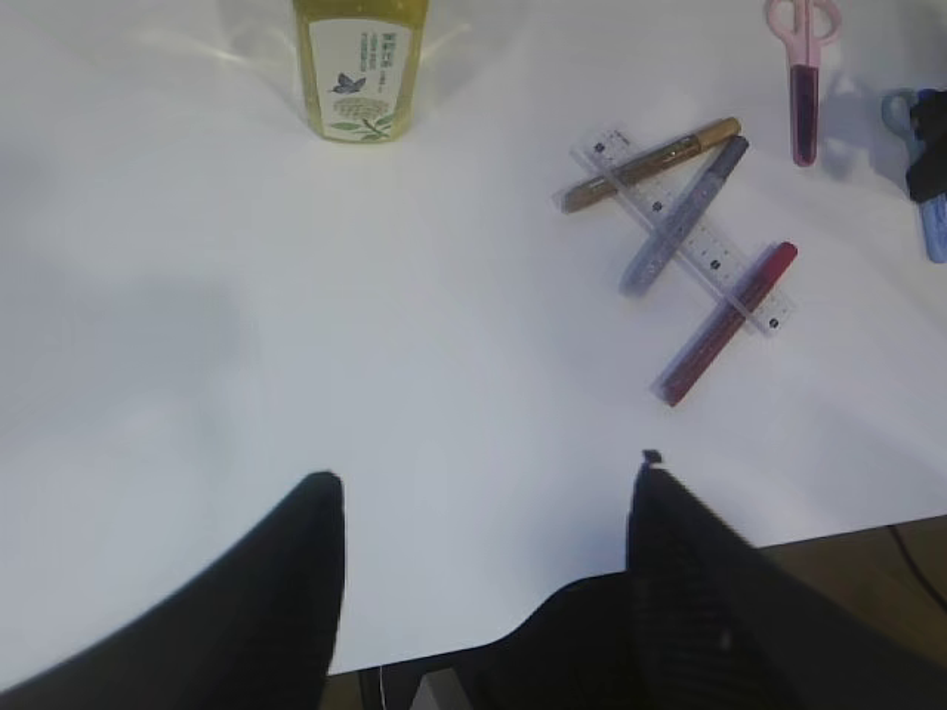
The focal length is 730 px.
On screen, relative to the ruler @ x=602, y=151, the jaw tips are lower.
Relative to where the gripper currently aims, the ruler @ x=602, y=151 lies 7.4 cm right and 1.5 cm up.
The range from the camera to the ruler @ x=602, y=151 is 44.7 cm.
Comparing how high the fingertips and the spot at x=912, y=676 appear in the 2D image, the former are higher.
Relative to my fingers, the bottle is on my left.
